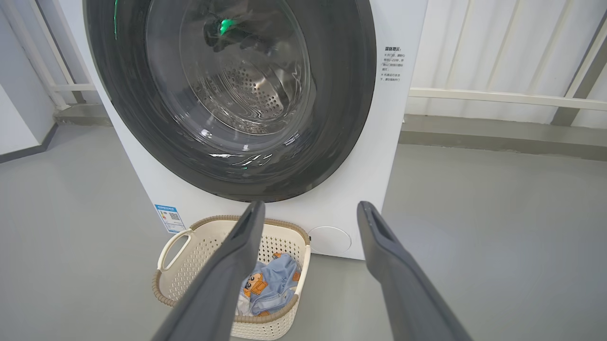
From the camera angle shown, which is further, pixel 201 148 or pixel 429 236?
pixel 429 236

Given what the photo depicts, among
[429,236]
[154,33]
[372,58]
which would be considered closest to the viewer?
[372,58]

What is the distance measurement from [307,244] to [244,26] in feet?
1.335

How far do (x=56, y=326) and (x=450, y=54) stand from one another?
1.547m

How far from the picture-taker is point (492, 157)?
3.283ft

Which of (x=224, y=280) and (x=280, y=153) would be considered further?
(x=280, y=153)

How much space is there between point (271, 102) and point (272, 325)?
0.387 meters

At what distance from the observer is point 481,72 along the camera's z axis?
3.361 feet

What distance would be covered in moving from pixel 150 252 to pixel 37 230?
423 mm

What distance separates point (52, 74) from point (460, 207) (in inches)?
83.03

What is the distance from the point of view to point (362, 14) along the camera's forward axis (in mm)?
279

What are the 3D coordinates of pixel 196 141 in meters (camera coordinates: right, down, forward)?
(-0.201, -0.055, 0.453)

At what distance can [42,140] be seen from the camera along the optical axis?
118.5cm

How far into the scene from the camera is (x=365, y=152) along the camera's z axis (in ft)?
1.328

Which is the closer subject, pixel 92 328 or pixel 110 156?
pixel 92 328

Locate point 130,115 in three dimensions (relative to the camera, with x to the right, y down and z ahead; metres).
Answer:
(-0.312, -0.101, 0.426)

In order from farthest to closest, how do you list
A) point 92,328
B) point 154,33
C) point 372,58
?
1. point 92,328
2. point 154,33
3. point 372,58

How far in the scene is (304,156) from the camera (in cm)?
39.2

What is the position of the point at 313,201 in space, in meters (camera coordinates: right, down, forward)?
(0.025, 0.066, 0.492)

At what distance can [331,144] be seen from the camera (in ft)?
1.193

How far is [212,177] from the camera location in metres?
0.461

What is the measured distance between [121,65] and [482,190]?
1071 millimetres

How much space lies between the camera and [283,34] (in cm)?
35.7
